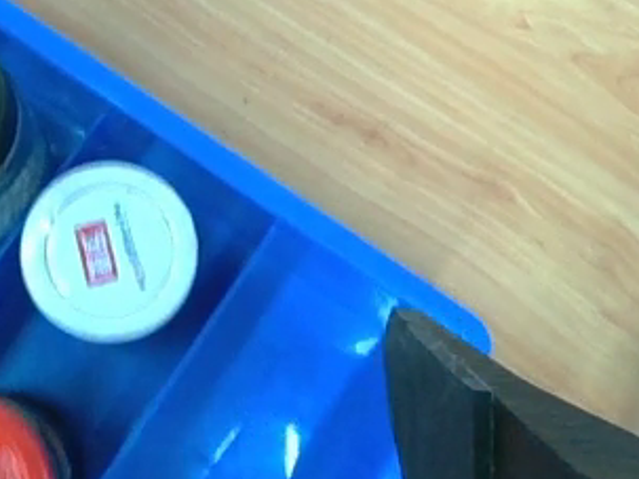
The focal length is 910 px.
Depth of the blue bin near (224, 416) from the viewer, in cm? Somewhere near 40.0 cm.
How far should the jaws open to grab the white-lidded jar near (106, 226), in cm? Looks like 6.1 cm.
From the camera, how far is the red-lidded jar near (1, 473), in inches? 10.2 in or so.
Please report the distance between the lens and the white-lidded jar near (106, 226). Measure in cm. About 31.3 cm.
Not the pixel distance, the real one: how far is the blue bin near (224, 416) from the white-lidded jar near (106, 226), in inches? Just about 5.1 in.
